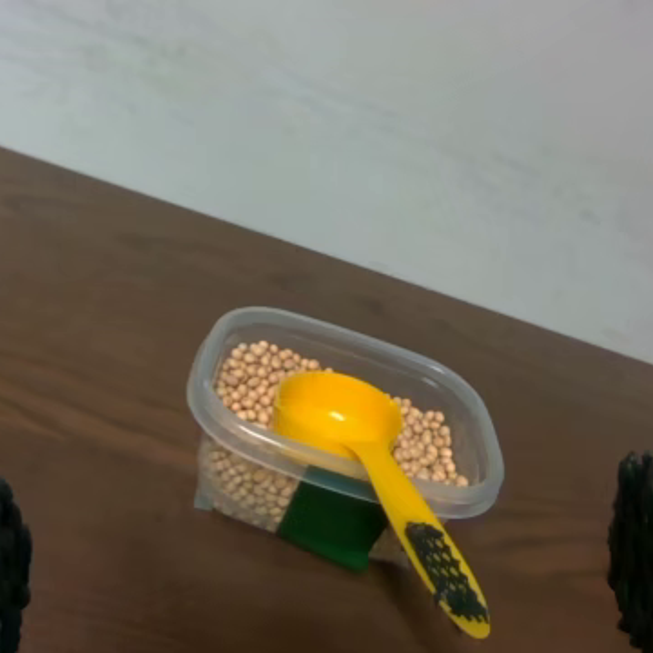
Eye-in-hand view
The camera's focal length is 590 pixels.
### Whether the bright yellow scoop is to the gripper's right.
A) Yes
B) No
A) Yes

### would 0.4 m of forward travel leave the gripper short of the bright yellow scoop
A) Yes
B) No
B) No

